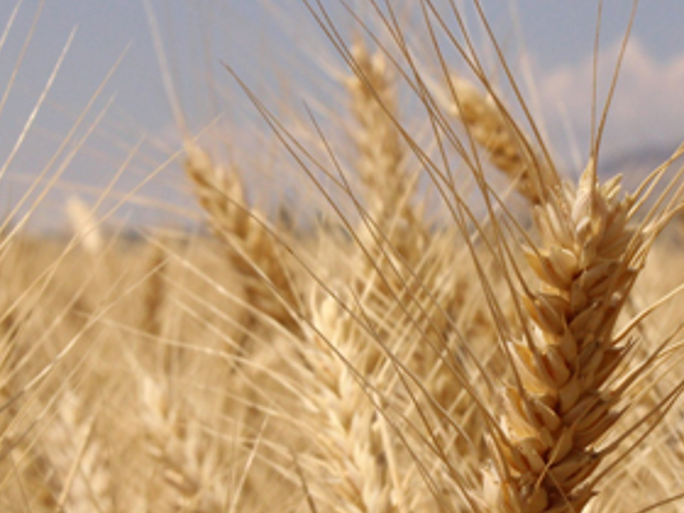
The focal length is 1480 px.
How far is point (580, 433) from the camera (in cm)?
27.9
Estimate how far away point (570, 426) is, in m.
0.278
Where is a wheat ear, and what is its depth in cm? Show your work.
Location: (243, 240)
Edge pixels: (191, 145), (291, 326)
Span in pixels = sqrt((291 - 191)**2 + (326 - 145)**2) = 207 px
Actual span ~ 7.0 cm
Depth = focal length * actual span / span in pixels = 1480 * 7.0 / 207 = 50.0 cm
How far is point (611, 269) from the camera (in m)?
0.277
